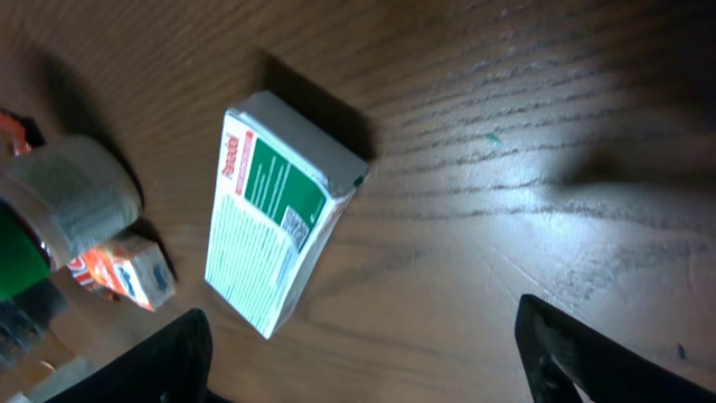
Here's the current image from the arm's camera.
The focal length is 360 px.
Question: Should the gripper go down or up in the frame to widen its gap from the carton located at (289, 174)?
A: up
B: down
Answer: B

Question: The carton located at (289, 174) is the target. Does the green lid need to go farther from the camera or closer to it to reach it? Choose one.
A: farther
B: closer
Answer: B

Question: Hey, in this wrist-cam shot, is the green lid down or up from the carton located at (289, 174)?
A: up
B: down
Answer: B

Question: Quick check: is the end effector to the right of the carton located at (289, 174)?
A: No
B: Yes
Answer: B

Question: Which way sideways should the green lid move so that it sits halfway across the photo horizontally?
A: right
B: left
Answer: A

